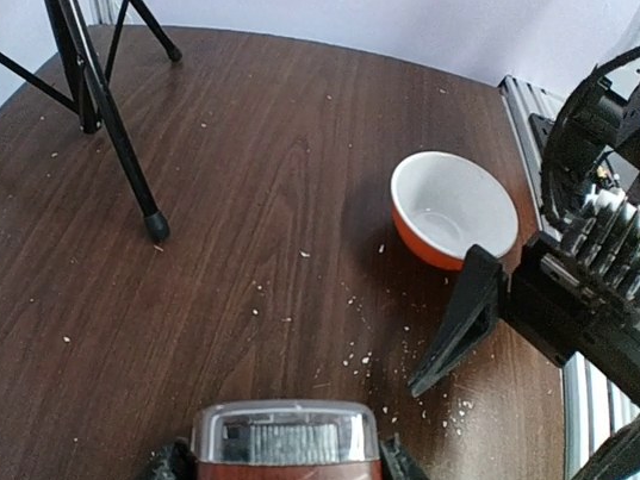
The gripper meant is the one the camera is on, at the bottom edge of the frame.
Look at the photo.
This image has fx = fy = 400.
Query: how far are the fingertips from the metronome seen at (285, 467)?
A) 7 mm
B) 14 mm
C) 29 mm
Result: C
